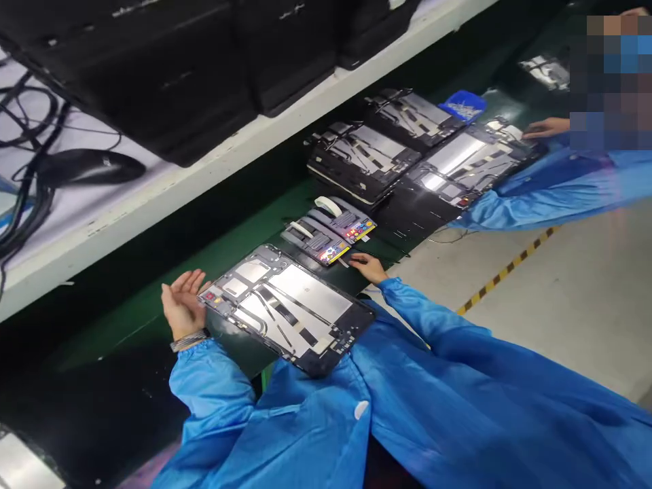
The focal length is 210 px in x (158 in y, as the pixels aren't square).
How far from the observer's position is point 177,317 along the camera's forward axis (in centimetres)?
40.0

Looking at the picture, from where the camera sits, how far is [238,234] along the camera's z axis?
0.69 metres

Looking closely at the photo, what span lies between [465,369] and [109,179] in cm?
55.6

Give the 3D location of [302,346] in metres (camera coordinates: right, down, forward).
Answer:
(-0.036, 0.203, 0.317)

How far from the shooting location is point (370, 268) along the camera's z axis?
554mm

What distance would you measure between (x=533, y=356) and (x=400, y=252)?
46.8 cm

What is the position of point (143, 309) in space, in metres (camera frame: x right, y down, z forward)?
(-0.617, 0.291, 0.709)

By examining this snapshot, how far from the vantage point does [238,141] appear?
30.8 cm

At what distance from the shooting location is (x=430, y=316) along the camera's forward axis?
42.7 cm

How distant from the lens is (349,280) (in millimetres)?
716

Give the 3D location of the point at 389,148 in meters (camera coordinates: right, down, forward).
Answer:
(0.149, -0.296, 0.505)

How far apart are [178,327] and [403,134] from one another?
0.73 m

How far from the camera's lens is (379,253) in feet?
2.31

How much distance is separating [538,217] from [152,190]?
37.23 inches

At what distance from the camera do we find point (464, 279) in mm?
1457

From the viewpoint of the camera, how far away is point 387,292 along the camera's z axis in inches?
19.96

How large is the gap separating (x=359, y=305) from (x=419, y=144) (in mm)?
501

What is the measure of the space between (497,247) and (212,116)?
1841mm
